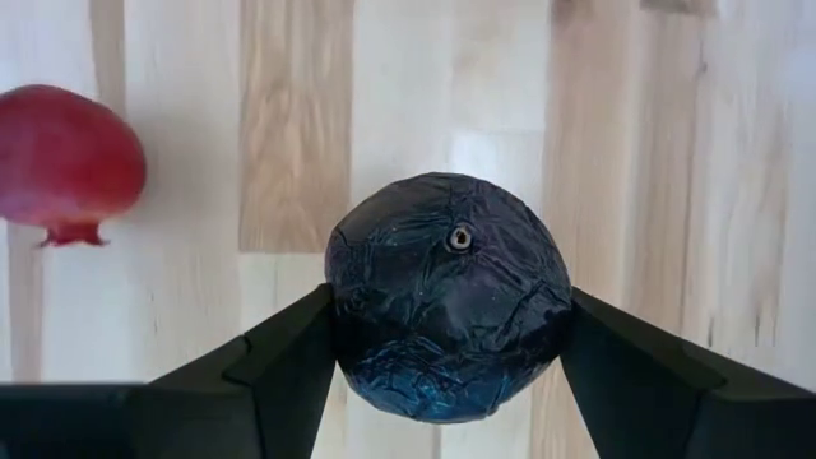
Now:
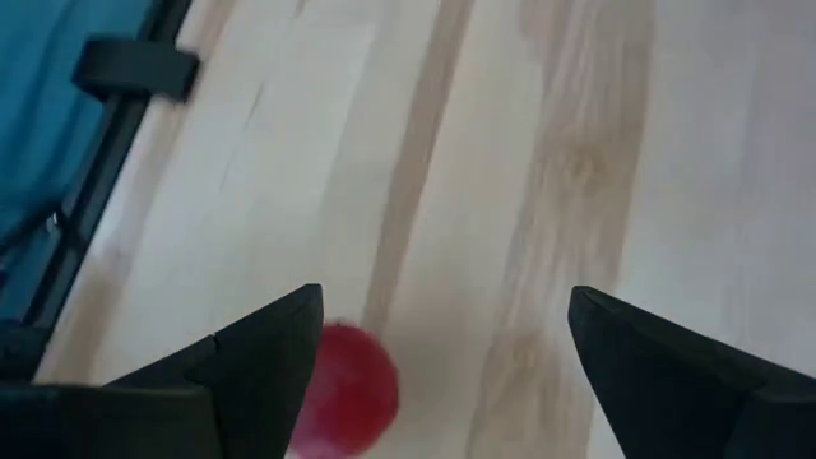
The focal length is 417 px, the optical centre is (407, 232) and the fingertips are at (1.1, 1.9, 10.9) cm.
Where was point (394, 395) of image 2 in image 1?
[139, 159]
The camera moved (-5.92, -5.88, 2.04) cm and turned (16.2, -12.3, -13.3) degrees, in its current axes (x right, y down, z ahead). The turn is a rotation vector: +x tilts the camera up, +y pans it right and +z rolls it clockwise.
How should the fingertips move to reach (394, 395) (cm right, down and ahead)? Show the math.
Same point in image 1: (139, 159)
Lens distortion: small
With the camera's turn undone = (139, 159) rotated by (-16.2, 12.3, 13.3) degrees = (264, 236)
Parallax in y = 236 - 395 = -159 px
Pixels from centre = 236 - 232 = 4 px
Depth = (focal length * move down - pixels from centre * move ahead) / parallax = (417 * (-5.88) - 4 * 2.04) / (-159) = (-2451.96 - 8.16) / (-159) = -2460.12 / (-159) = 15.5 cm
Right of the camera = (x - centre x) * depth / focal length = (394 - 407) * 15.5 / 417 = -0.5 cm
Down from the camera = (y - centre y) * depth / focal length = (395 - 232) * 15.5 / 417 = 6.1 cm
From the fingertips = (right, down, depth) - fingertips = (-0.5, 6.1, 15.5) - (1.1, 1.9, 10.9) = (-1.6, 4.2, 4.6) cm
Would closing now pinch that exact spot? no
